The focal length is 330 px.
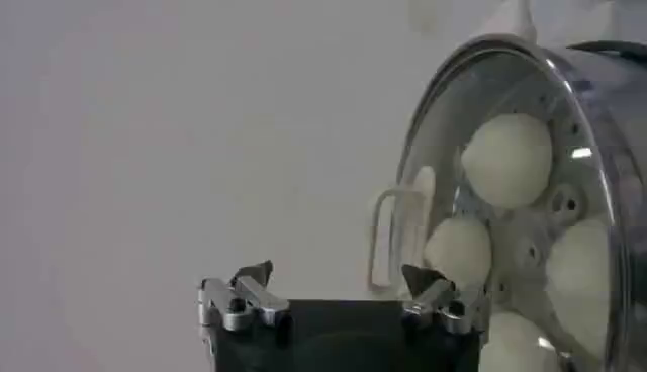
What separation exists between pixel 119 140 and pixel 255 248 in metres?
0.276

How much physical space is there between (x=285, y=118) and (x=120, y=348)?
444mm

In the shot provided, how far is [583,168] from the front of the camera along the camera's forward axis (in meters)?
0.227

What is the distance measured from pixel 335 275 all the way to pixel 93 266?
1.258ft

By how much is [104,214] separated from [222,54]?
1.046ft

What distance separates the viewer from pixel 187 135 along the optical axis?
53.3 centimetres

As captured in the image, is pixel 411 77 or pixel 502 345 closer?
pixel 502 345

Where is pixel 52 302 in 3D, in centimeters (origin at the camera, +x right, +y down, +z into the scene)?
(-42.0, 18.2, 51.6)

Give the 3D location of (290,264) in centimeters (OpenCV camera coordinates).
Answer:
(-5.0, 12.6, 53.7)

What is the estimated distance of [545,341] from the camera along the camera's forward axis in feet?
0.821

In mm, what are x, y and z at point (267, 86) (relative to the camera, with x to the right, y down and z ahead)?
(-88, -162, 541)

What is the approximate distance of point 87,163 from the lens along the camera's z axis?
0.526 metres

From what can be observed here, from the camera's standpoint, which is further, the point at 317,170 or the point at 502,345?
the point at 317,170

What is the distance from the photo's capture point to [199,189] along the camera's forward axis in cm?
53.4

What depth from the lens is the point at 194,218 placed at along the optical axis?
1.750ft

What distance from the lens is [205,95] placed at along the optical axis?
53.6 centimetres

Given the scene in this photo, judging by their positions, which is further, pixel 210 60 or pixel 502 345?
pixel 210 60

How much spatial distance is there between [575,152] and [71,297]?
67.0 centimetres

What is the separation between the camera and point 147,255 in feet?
1.735

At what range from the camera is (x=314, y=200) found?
0.541 m

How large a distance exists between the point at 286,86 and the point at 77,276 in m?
0.448
